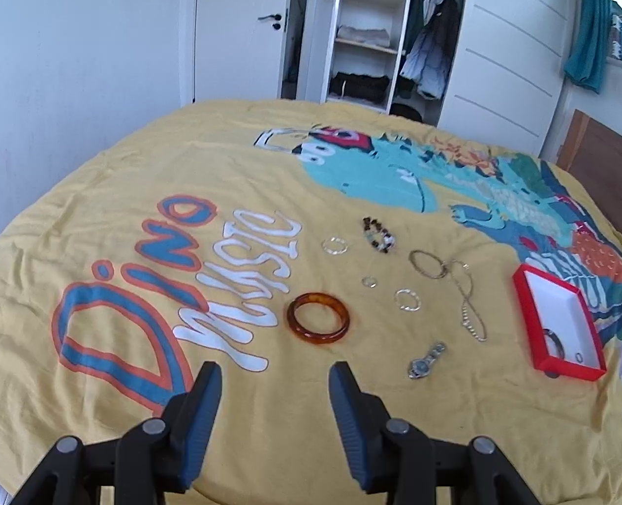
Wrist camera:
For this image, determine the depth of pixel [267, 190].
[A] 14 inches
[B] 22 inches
[B]
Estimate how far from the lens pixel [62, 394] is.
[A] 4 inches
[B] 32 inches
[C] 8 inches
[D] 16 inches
[C]
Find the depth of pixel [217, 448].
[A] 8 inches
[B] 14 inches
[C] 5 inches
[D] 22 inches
[A]
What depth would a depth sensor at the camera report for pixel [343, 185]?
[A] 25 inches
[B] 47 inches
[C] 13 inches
[A]
